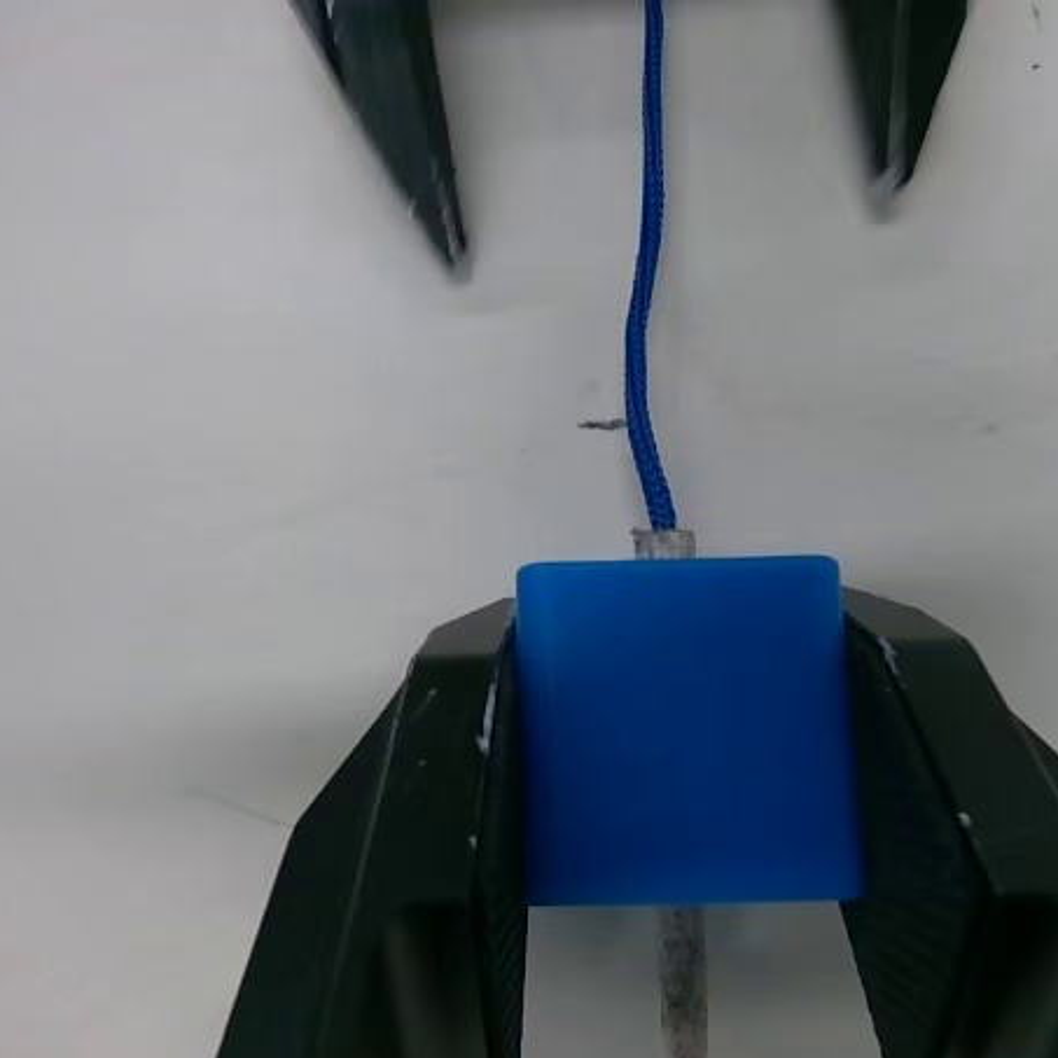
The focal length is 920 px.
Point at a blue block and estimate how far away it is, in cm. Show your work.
Location: (685, 729)
Edge pixels: (684, 558), (694, 901)
Size in pixels = √((694 - 684)² + (901 - 558)²) = 343 px
Physical size ≈ 2.9 cm
Distance = focal length × physical size / size in pixels = 920 × 2.9 / 343 = 7.8 cm
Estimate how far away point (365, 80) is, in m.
0.106
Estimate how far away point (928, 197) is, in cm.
11.5
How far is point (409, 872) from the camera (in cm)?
6.1
